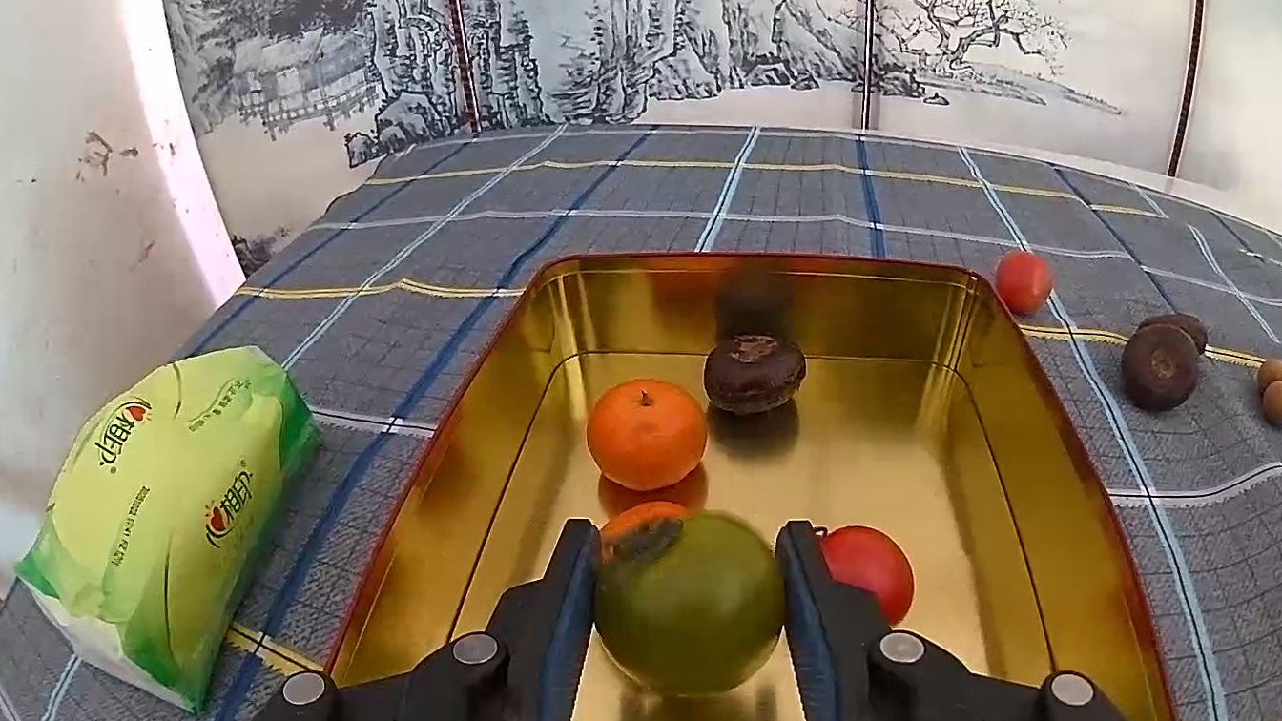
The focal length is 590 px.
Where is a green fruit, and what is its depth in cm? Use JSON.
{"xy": [691, 593], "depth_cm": 9.2}
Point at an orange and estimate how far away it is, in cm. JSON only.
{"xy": [648, 433], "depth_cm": 18.0}
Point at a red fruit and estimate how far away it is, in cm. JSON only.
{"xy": [865, 558], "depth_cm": 14.0}
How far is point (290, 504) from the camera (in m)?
0.19
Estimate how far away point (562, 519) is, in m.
0.19
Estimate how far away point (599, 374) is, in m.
0.25
